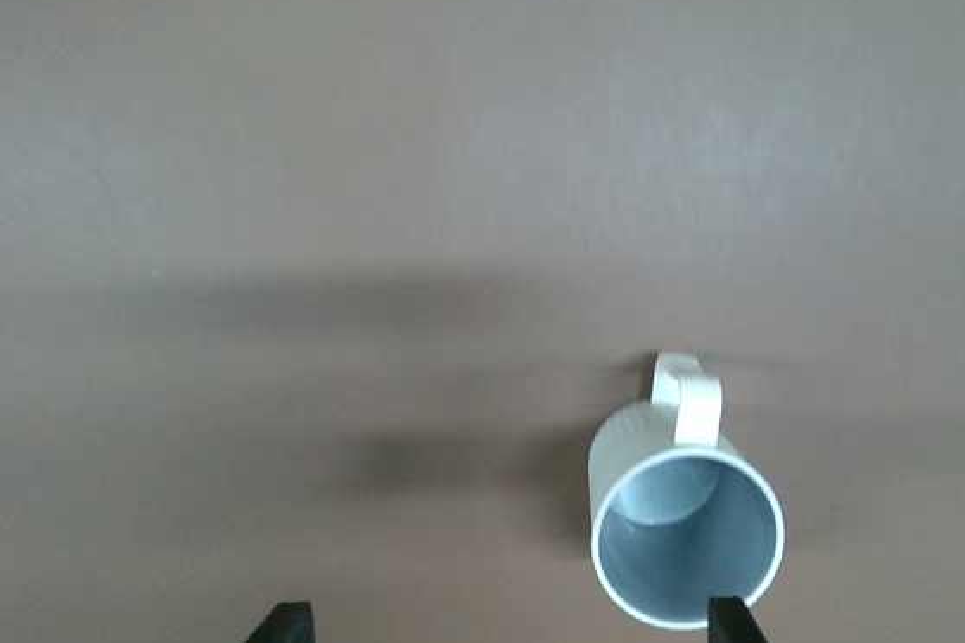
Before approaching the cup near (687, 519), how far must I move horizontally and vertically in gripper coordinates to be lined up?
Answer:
8.2 centimetres to the right, 4.4 centimetres down.
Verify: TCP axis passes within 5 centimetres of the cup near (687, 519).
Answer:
No.
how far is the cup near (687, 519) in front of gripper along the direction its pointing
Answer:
18.8 centimetres.
